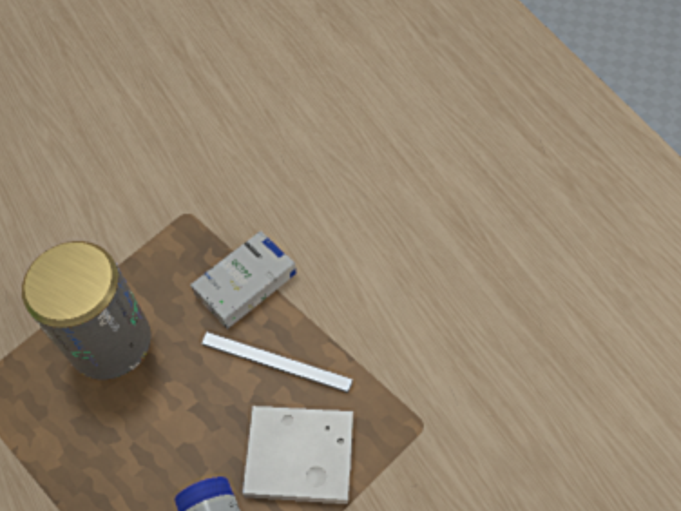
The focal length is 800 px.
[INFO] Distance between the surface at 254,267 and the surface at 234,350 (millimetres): 76
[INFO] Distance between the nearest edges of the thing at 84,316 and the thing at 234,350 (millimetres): 45
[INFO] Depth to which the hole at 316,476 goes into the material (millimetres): 3
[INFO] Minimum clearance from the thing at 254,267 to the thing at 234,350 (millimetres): 11
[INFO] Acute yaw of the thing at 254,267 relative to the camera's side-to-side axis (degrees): 43
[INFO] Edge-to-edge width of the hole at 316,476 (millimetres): 16
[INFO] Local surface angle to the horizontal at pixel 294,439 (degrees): 0
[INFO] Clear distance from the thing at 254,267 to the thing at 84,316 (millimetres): 47
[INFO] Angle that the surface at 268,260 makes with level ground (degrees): 0
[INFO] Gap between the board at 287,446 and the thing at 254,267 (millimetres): 80
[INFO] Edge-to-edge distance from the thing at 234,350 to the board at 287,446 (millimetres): 20
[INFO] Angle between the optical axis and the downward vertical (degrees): 31
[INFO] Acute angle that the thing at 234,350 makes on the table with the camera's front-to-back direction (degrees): 67
